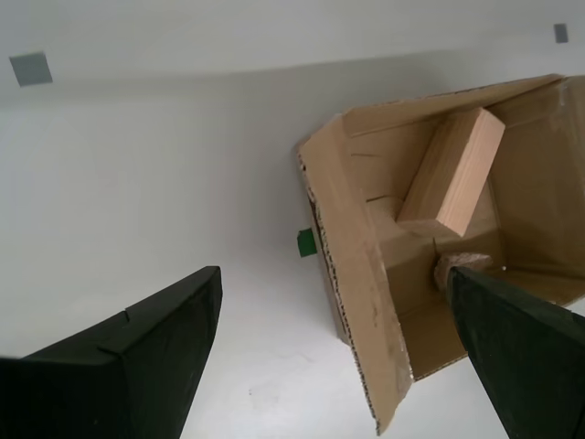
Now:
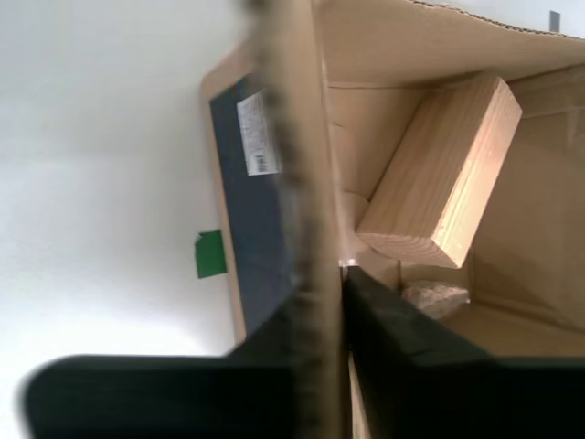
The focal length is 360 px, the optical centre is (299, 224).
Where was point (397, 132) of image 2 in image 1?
[419, 152]
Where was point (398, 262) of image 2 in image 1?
[433, 239]
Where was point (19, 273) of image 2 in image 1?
[217, 257]
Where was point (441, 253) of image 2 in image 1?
[446, 228]
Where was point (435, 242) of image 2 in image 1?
[439, 221]
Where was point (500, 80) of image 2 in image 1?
[481, 110]
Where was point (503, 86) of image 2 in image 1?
[484, 113]
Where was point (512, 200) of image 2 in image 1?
[521, 186]
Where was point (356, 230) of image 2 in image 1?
[396, 221]
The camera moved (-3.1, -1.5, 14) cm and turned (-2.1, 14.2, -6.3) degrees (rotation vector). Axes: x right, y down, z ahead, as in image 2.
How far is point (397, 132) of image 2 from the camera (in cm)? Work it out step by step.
In image 1: (419, 152)
Lens distortion: small
Without the rotation = (419, 152) rotated by (2.1, -14.2, 6.3) degrees = (334, 150)
Parallax in x = 334 - 397 = -63 px
Pixels from centre = 334 - 299 = 35 px
Depth = (focal length * move right - pixels from centre * move ahead) / parallax = (360 * (-3.1) - 35 * 14) / (-63) = (-1116 - 490) / (-63) = -1606 / (-63) = 25.5 cm
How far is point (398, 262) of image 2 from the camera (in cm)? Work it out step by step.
In image 1: (433, 239)
Lens distortion: small
Without the rotation = (433, 239) rotated by (2.1, -14.2, 6.3) degrees = (337, 234)
Parallax in x = 337 - 398 = -61 px
Pixels from centre = 337 - 299 = 38 px
Depth = (focal length * move right - pixels from centre * move ahead) / parallax = (360 * (-3.1) - 38 * 14) / (-61) = (-1116 - 532) / (-61) = -1648 / (-61) = 27.0 cm
